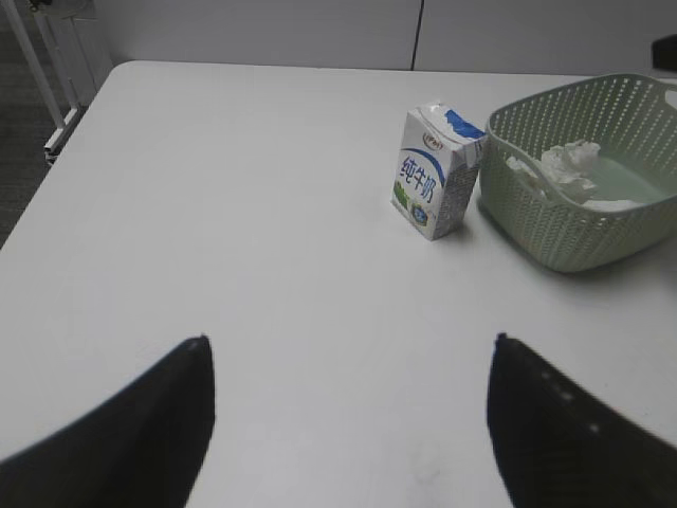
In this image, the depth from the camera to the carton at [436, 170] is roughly 41.8 centimeters.
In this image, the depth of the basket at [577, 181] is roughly 46.3 centimeters.
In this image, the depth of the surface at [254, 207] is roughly 49.4 centimeters.
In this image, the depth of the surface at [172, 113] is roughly 60.5 centimeters.
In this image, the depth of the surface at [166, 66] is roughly 68.5 centimeters.
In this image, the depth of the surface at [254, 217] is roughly 48.5 centimeters.
